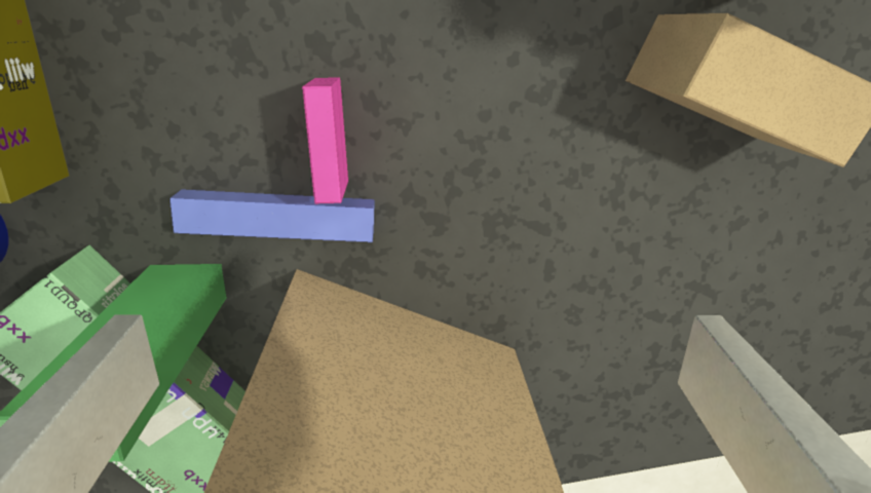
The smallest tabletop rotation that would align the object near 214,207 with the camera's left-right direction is 4 deg.
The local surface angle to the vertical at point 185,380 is 0 deg.
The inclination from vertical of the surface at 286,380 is 0 deg.
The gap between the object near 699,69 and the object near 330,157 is 139 millimeters.
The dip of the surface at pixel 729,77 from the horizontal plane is 0 deg.
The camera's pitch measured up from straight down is 22 deg.
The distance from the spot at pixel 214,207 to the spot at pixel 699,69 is 222 millimeters.
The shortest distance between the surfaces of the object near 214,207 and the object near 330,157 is 9 millimeters.
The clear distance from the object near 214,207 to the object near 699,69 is 138 millimeters.
